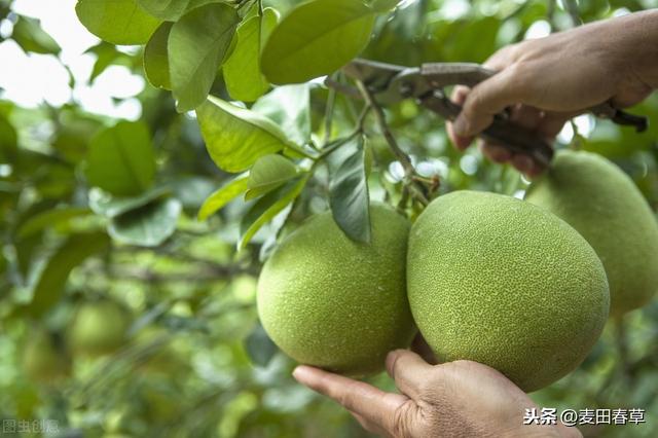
Input: How wide is the black handle grip located at (497, 131), for grasping purposes (centimetres)?
Output: 2.0 cm.
Input: I'm curious how wide the green pomelo fruit located at (506, 286) is. Use centimetres.
Output: 12.5 cm.
Input: At what distance from the camera does the black handle grip located at (497, 131) appear (centimetres)?
Output: 72.0 cm.
Input: gripper aperture needed for the twig located at (395, 147) (centimetres)?
Output: 0.6 cm.
Input: How long is the pruning shears located at (441, 105) physically (centimetres)?
Output: 21.3 cm.
Input: How far is the twig located at (395, 147) from me, looking through this camera (centimetres)?
Output: 66.3 cm.
